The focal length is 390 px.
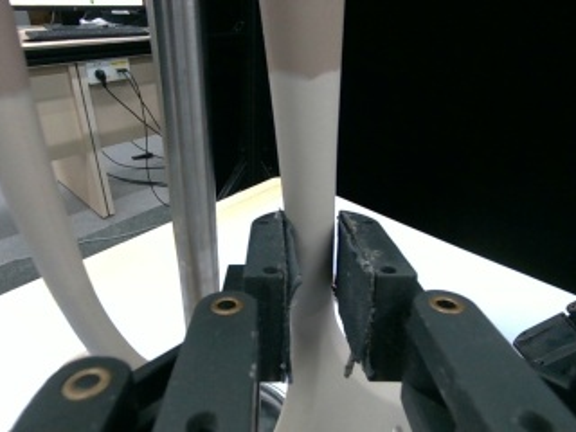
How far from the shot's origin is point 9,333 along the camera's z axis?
1.156 feet

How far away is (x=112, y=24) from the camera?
1461 mm

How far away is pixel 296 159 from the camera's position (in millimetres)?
90

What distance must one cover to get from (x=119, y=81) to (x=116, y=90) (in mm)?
34

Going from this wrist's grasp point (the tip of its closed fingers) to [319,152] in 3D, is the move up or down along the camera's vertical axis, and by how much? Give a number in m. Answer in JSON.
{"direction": "up", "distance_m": 0.021}

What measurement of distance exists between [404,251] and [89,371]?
47.9 centimetres

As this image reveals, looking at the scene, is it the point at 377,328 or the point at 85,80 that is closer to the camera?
the point at 377,328

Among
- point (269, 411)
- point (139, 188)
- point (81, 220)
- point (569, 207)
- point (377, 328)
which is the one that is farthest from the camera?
point (139, 188)

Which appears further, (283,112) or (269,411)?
(269,411)

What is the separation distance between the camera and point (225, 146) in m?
1.425

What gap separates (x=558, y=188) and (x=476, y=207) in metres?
0.189

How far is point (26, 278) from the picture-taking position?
1195mm

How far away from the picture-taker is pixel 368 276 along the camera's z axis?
0.253 ft

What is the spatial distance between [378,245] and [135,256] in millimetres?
450

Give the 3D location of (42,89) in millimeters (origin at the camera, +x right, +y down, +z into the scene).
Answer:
(-767, -396, 1189)

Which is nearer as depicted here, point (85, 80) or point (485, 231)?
point (485, 231)

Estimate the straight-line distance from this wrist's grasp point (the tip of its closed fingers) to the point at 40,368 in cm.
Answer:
32.9

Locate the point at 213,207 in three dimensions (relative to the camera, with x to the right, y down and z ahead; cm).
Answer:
(-3.1, -0.3, 16.1)

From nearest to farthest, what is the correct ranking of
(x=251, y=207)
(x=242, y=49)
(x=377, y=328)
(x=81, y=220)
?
(x=377, y=328)
(x=251, y=207)
(x=242, y=49)
(x=81, y=220)

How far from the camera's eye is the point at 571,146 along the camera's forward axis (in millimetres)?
883

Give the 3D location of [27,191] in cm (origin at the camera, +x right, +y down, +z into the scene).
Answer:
(-6.5, -0.6, 9.5)

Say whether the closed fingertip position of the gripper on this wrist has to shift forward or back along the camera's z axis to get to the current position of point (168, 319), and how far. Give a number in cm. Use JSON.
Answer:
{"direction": "forward", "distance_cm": 26.9}

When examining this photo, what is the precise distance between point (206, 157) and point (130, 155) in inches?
78.96

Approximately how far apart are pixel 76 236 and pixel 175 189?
1452 millimetres

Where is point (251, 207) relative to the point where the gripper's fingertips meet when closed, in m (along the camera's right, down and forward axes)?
(-0.064, -0.019, 0.472)

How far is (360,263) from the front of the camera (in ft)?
0.268

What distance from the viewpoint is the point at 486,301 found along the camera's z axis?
43.0 cm
